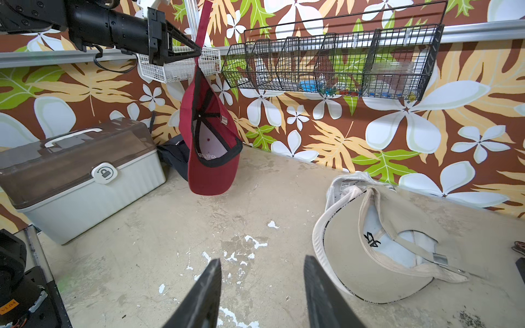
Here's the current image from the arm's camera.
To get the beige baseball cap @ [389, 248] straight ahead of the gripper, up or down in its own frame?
In the tool frame, the vertical direction toward the beige baseball cap @ [389, 248] is down.
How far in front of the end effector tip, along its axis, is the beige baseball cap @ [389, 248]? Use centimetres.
The beige baseball cap @ [389, 248] is 21.0 cm ahead.
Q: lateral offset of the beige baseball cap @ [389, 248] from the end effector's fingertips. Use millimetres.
Estimate: 265 mm right.
